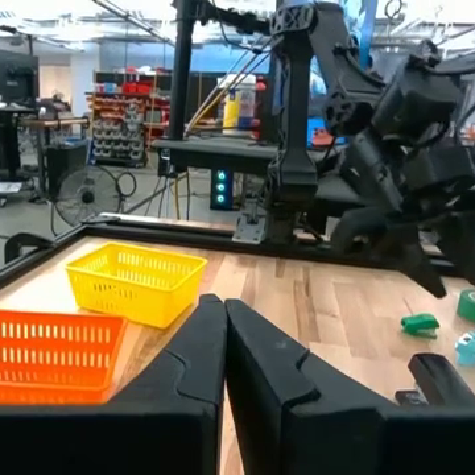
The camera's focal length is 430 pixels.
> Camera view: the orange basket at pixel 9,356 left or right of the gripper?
Left, I think.
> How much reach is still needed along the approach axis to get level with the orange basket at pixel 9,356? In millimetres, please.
Around 256 mm forward.
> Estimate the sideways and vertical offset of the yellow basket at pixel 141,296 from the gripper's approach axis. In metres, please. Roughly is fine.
You'd move 0.06 m to the left and 0.18 m down.
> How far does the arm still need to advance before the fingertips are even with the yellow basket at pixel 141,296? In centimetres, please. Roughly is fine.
37 cm.
